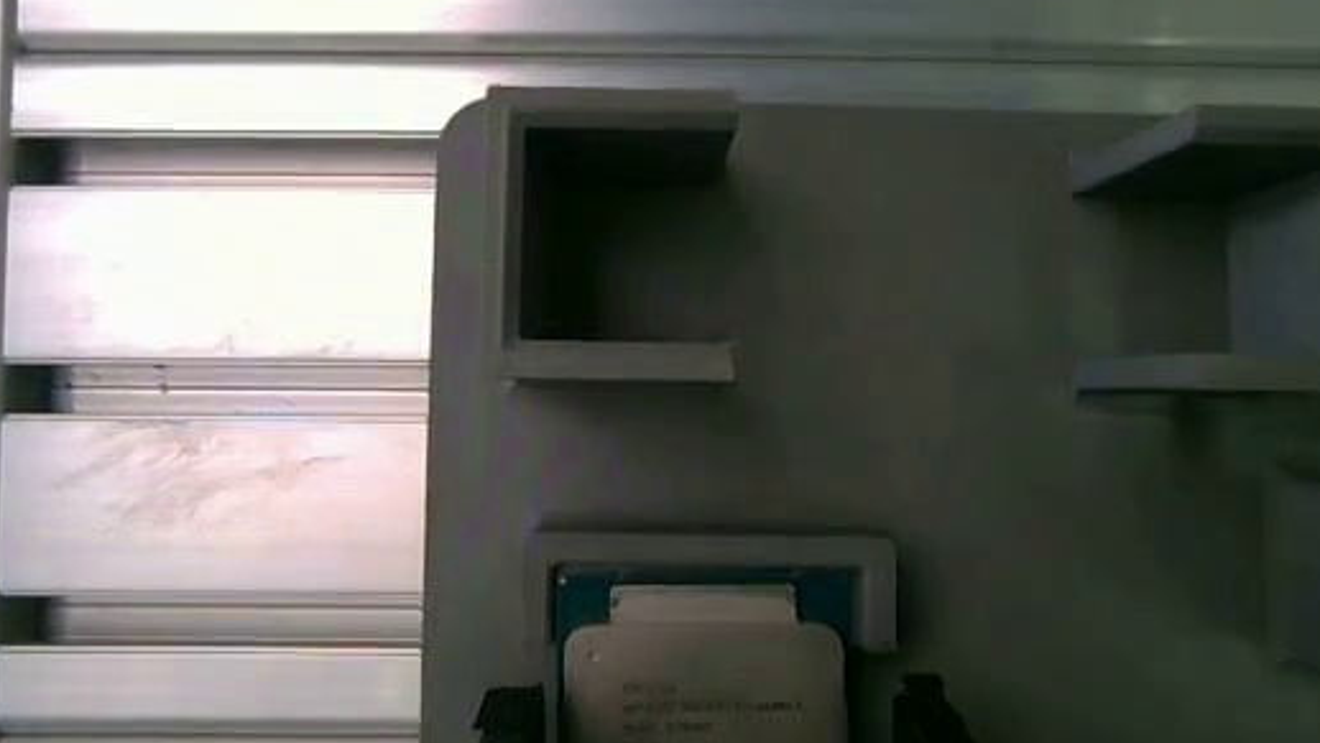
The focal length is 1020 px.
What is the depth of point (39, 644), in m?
0.176
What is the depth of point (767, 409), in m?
0.170
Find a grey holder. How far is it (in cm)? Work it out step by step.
Position in the image: (1295, 213)
Opposite edges: (1254, 108), (1254, 391)
Size in the image = 391 − 108 = 283 px
Physical size ≈ 3.9 cm
Distance = focal length × physical size / size in the image = 1020 × 3.9 / 283 = 14.1 cm
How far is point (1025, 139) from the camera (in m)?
0.173
